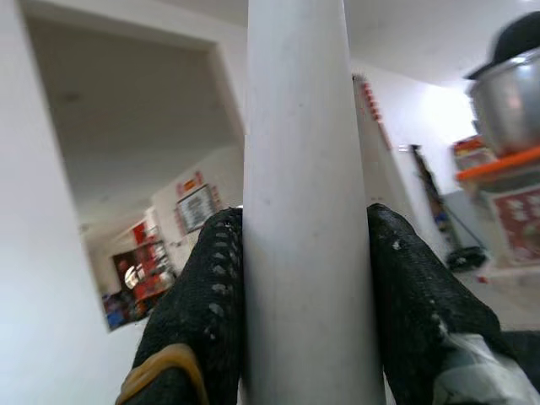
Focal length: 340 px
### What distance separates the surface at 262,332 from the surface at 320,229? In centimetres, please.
2.4

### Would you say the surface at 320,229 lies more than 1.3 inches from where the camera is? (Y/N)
Y

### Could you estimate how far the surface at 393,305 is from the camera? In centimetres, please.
6.7

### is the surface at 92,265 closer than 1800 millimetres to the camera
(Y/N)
Y

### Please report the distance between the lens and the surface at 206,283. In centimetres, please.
6.4

